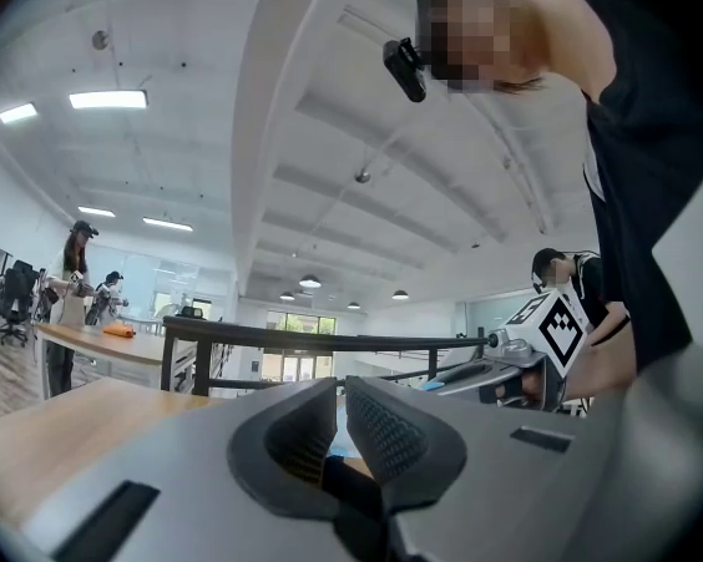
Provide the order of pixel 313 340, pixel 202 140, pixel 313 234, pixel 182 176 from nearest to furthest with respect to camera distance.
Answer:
pixel 313 340, pixel 202 140, pixel 182 176, pixel 313 234

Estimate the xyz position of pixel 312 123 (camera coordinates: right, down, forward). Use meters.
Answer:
(-0.536, -2.264, 2.202)

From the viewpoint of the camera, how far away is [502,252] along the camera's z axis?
15.509ft

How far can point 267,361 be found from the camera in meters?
5.427

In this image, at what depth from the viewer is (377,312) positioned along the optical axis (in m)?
6.697

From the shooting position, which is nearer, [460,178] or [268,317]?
[460,178]

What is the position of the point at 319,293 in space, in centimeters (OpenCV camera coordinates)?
(-108.0, 42.7, 631.9)

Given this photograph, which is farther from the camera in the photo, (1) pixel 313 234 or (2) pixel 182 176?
(1) pixel 313 234

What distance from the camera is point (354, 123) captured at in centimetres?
215.8

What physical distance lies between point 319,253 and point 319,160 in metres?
3.143

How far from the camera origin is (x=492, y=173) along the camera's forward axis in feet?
8.756

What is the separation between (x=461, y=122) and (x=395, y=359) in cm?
654.8

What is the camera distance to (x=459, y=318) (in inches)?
241.86

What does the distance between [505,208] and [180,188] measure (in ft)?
24.236

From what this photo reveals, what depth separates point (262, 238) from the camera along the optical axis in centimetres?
519.9

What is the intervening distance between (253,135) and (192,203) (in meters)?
4.265

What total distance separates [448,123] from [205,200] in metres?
5.122

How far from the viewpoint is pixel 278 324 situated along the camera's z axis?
5603 millimetres

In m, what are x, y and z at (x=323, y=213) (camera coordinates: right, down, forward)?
(-0.668, -1.630, 4.357)

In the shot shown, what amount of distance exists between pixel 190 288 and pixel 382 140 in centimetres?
553.3

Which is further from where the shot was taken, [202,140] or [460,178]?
[460,178]

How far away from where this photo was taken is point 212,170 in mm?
2782

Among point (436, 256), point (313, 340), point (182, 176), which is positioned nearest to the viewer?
point (313, 340)
